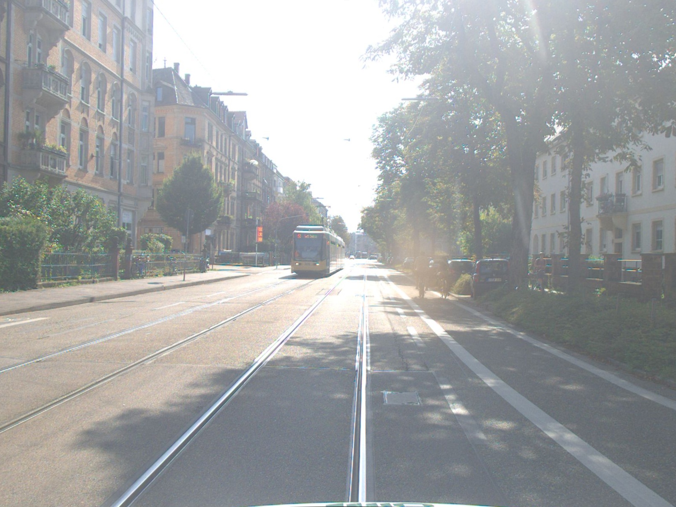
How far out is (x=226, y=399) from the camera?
7387mm

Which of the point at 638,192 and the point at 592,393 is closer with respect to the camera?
the point at 592,393

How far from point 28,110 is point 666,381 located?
32683 mm

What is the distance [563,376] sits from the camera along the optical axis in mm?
9097

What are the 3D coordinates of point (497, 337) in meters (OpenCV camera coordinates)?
(3.23, 1.62, 13.79)

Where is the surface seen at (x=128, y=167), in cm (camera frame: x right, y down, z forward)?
(-1487, -581, 4855)

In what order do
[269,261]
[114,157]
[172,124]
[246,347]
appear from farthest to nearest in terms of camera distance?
[269,261]
[172,124]
[114,157]
[246,347]

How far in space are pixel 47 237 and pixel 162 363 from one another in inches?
618

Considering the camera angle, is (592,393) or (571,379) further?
(571,379)

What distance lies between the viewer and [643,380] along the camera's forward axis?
9.13m

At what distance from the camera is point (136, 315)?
16.6m

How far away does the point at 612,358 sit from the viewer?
1049 centimetres

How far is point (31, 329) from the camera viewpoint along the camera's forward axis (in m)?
13.3

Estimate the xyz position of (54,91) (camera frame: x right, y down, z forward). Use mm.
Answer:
(-14536, -7935, 35045)

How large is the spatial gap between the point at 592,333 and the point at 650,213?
26.9 metres

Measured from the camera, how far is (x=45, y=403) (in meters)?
6.89

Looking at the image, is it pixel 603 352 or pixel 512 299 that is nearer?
pixel 603 352

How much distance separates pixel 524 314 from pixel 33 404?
12469mm

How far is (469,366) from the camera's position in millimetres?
9767

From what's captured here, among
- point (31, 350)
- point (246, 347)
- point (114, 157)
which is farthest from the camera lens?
point (114, 157)

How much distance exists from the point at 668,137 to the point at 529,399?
551cm

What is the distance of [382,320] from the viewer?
16.5 meters

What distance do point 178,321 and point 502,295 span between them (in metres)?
12.1
